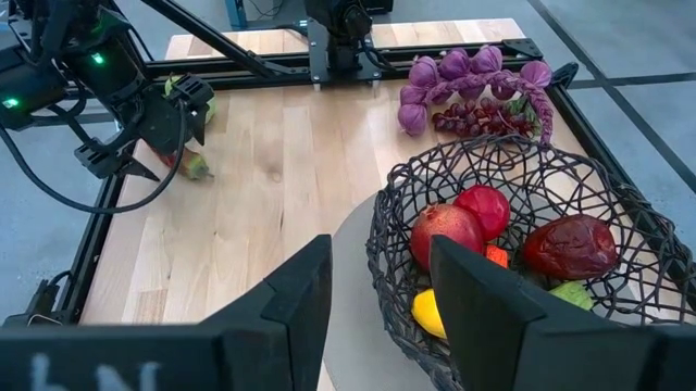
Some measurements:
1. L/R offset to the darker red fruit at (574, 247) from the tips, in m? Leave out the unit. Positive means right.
0.231
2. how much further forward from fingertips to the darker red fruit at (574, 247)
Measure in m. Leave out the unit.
0.229
